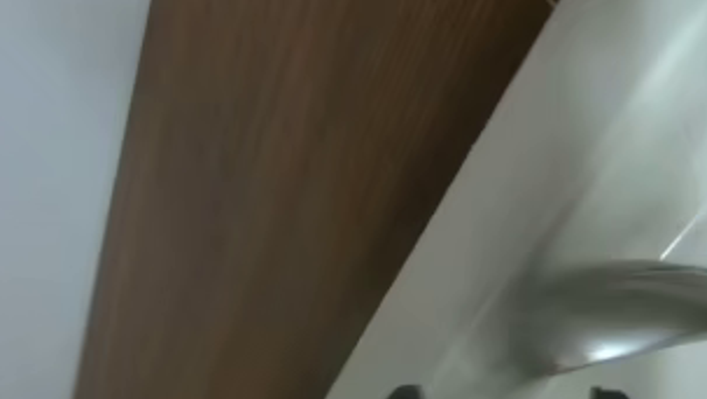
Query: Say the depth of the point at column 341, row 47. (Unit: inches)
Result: 9.1 inches
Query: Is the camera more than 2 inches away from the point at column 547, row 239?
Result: Yep
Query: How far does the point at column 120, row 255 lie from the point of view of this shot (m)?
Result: 0.397 metres
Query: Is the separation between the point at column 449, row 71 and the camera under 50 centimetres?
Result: Yep
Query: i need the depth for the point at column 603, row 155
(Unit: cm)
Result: 11.2 centimetres
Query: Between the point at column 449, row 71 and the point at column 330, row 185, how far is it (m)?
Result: 0.069 metres
